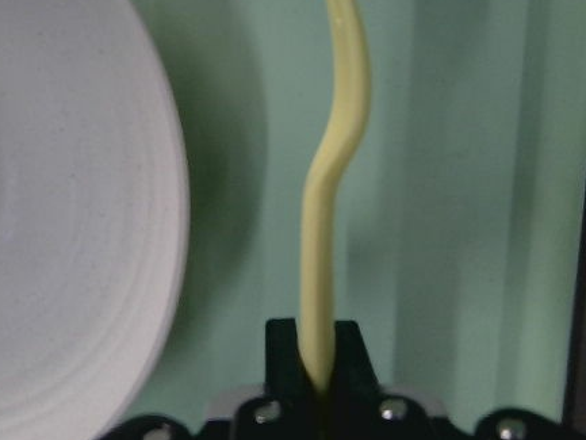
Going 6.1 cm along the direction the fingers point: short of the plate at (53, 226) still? No
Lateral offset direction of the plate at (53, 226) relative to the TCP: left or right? left
